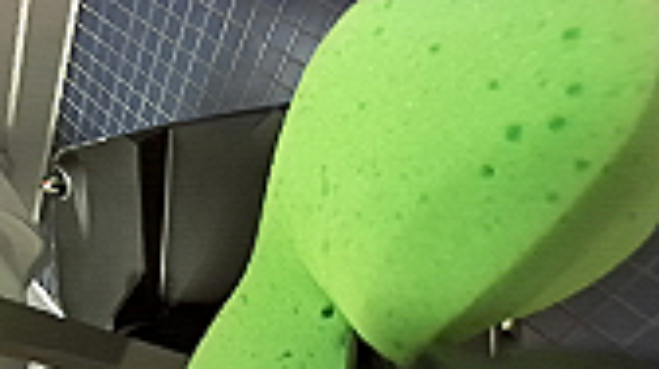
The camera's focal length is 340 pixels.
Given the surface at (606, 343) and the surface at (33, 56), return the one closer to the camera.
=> surface at (606, 343)
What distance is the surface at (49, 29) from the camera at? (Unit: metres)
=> 0.879
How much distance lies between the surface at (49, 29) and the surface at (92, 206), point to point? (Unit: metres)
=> 0.678
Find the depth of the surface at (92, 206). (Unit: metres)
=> 0.508
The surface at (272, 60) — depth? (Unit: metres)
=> 0.635
